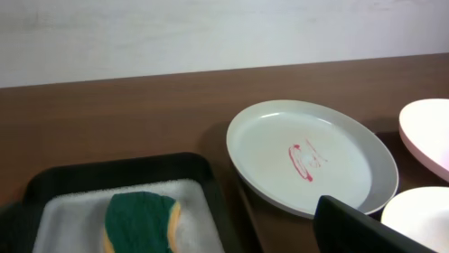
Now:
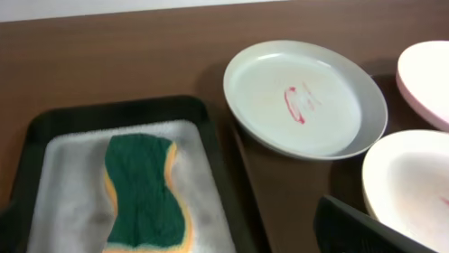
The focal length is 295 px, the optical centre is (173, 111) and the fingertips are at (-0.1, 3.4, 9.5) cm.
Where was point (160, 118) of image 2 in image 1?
[163, 178]
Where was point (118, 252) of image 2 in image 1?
out of view
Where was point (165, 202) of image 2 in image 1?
out of view
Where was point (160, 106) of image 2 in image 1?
[163, 164]
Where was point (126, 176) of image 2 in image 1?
[126, 238]
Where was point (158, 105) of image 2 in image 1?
[161, 163]
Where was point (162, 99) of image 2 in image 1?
[165, 157]
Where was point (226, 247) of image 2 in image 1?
out of view
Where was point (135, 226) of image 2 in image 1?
out of view
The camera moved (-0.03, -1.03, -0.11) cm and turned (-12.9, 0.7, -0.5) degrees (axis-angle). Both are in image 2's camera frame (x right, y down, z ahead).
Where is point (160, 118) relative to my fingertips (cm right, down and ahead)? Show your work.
Same point in image 1: (163, 178)
Lens distortion: small
Without the rotation = (163, 178) rotated by (12.9, -0.7, 0.5) degrees = (159, 110)
Shift in y = 110 - 118 = -8 px, too small to triangulate
Depth by eye ~ 35.3 cm
Right of the camera = (x - centre x) * depth / focal length = (160 - 173) * 35.3 / 295 = -1.6 cm
Down from the camera = (y - centre y) * depth / focal length = (118 - 111) * 35.3 / 295 = 0.8 cm
Offset = (right, down, depth) - fingertips = (-1.6, 0.8, 35.3) - (-0.1, 3.4, 9.5) = (-1.5, -2.6, 25.8) cm
Between the fingers? no
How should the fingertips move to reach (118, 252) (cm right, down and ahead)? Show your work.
Same point in image 1: out of view, so can't triangulate
Depth by eye ~ 23.0 cm
Right of the camera = (x - centre x) * depth / focal length = (118 - 173) * 23.0 / 295 = -4.3 cm
Down from the camera = (y - centre y) * depth / focal length = (252 - 111) * 23.0 / 295 = 11.0 cm
Offset = (right, down, depth) - fingertips = (-4.3, 11.0, 23.0) - (-0.1, 3.4, 9.5) = (-4.2, 7.6, 13.5) cm
Between the fingers? no
